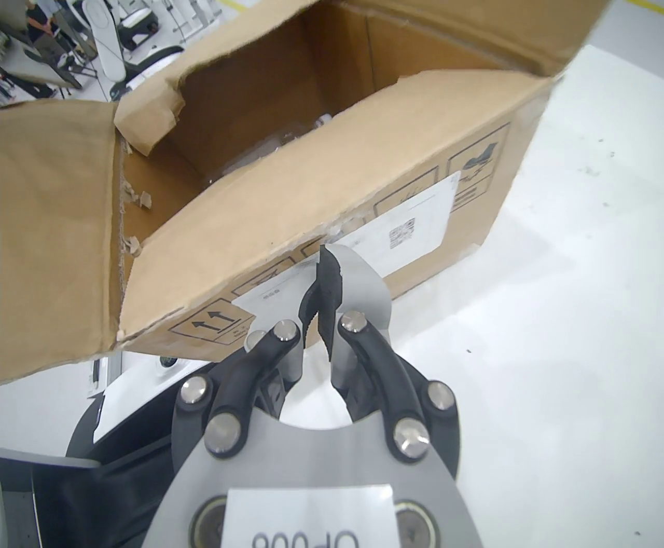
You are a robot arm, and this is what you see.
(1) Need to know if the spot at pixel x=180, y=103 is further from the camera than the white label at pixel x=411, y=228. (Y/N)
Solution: Y
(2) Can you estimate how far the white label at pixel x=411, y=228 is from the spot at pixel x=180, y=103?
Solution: 200 mm
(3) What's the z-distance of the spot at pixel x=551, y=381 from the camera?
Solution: 176 mm
